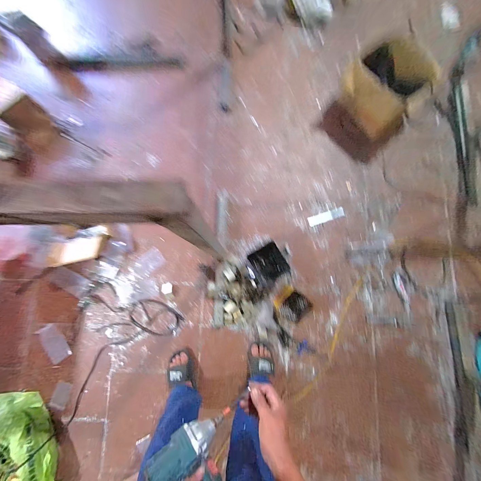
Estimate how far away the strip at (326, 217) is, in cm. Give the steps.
Edges: (307, 223), (344, 210)
True size ≈ 19.0 cm
Size in the image = √((344 - 307)² + (223 - 210)²) = 39 px
Focal length ≈ 220 px
Distance = focal length · true size / size in the image = 220 · 19.0 / 39 = 107.2 cm
